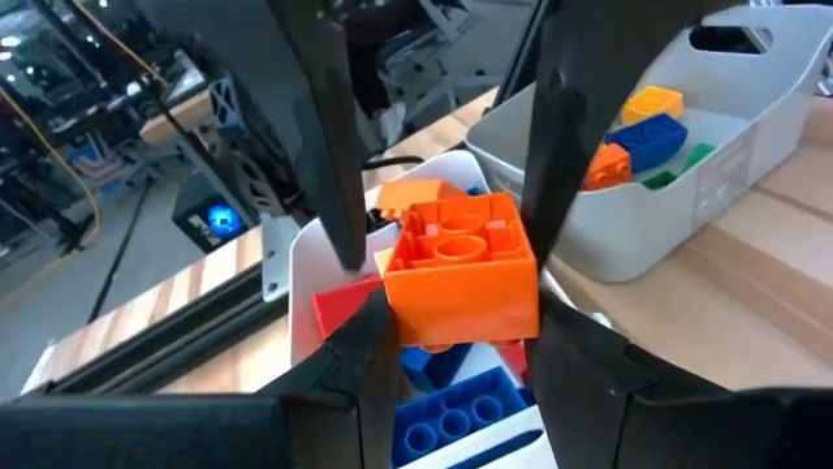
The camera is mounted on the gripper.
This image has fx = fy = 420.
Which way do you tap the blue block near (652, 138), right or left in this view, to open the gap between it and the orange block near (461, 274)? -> Right.
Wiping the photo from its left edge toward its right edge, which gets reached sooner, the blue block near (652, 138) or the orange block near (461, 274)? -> The orange block.
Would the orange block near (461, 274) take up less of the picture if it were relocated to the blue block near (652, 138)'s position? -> Yes.
